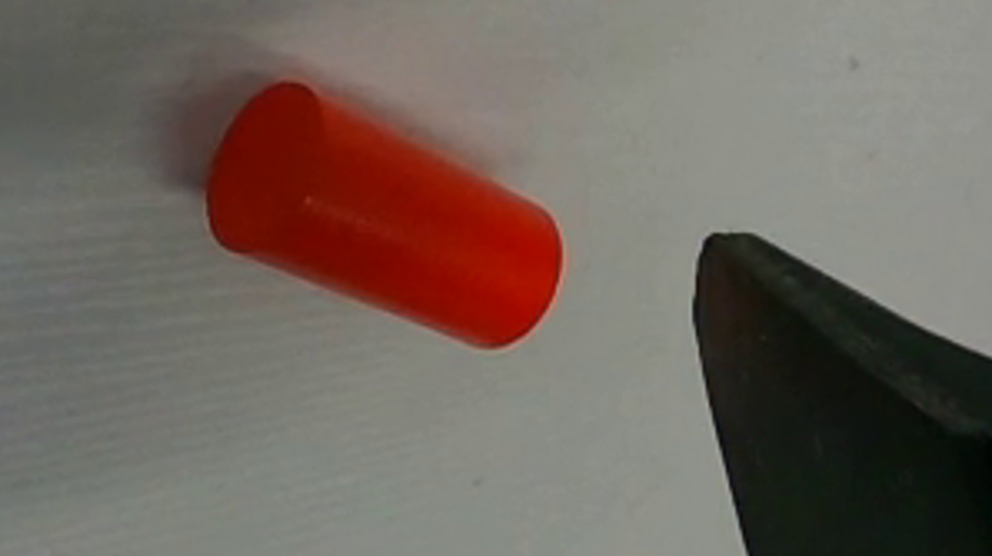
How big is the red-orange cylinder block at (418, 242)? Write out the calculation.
Real size ≈ 5.4 cm
Edges: (221, 144), (549, 307)
Apparent size = √((549 − 221)² + (307 − 144)²) = 366 px
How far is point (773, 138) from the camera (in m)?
0.233
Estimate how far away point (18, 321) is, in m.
0.179
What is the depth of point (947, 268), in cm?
27.8
